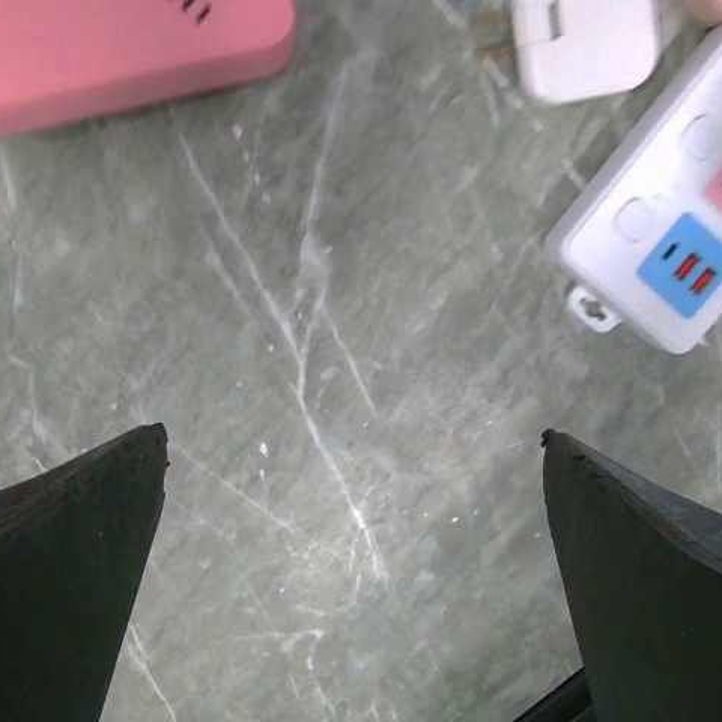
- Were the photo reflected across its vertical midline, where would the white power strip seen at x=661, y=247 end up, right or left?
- left
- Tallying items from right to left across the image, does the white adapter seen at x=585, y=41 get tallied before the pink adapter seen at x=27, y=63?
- yes
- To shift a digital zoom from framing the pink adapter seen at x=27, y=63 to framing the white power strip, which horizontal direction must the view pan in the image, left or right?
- right
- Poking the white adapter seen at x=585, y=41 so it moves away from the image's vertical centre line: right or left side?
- left
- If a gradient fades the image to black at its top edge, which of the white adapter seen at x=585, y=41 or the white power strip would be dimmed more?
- the white adapter
